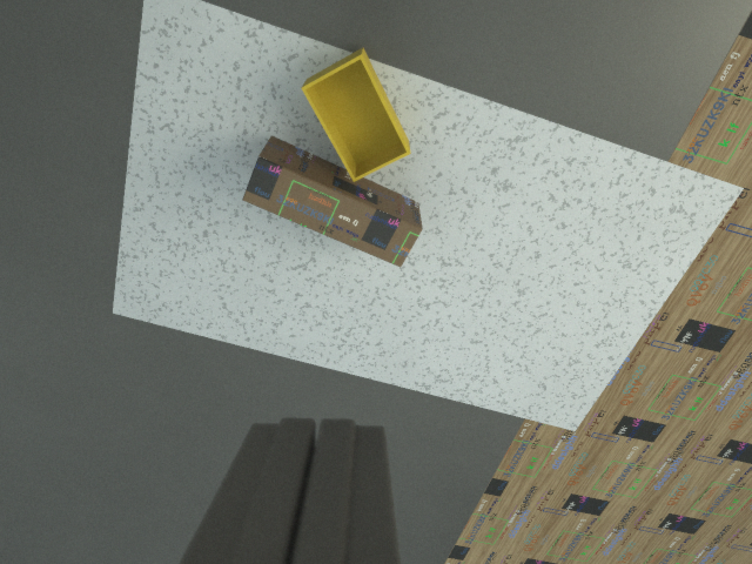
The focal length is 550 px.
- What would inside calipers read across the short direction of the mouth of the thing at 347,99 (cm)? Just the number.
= 4
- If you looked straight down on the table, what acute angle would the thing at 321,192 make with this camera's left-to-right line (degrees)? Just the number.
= 25
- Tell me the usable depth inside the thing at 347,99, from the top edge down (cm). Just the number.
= 3
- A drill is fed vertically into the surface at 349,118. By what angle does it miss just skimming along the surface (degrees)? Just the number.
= 90
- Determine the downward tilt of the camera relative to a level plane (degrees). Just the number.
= 60
